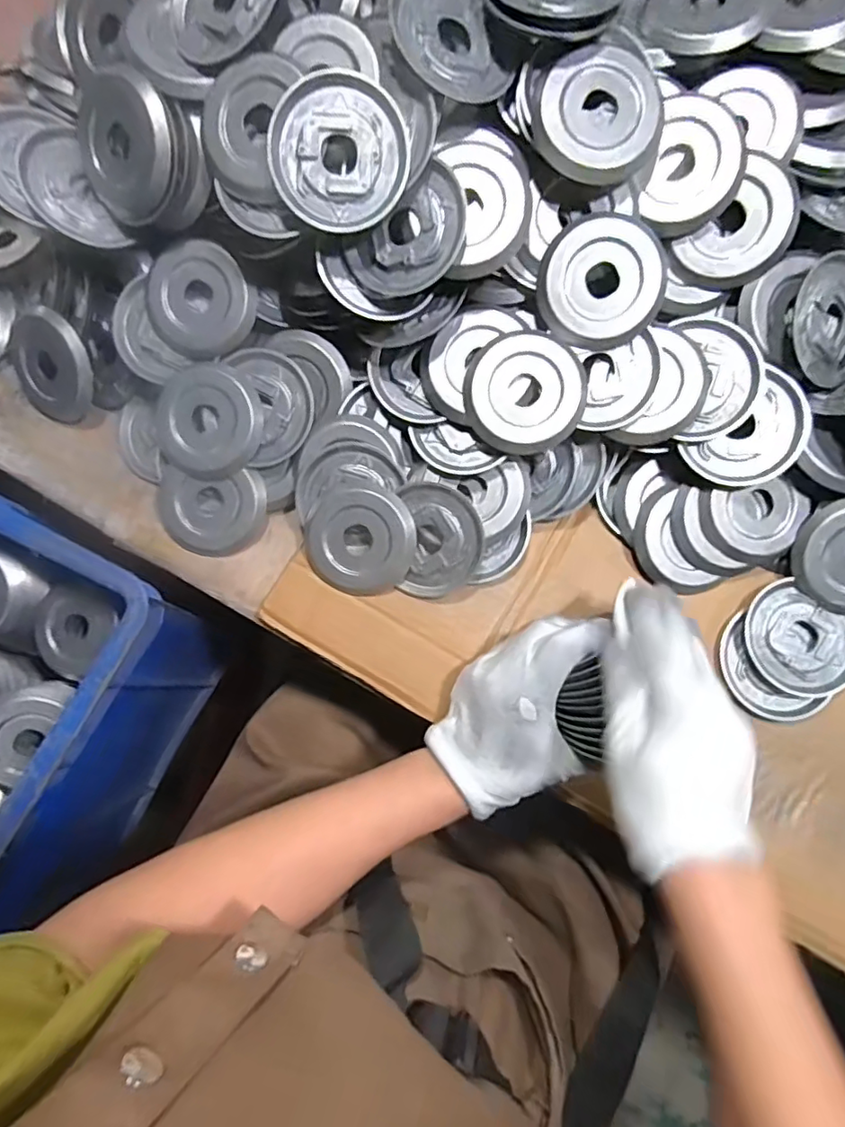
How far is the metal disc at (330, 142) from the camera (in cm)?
36.5
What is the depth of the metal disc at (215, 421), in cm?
44.4
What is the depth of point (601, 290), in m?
0.391
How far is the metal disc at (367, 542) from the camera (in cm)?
43.5
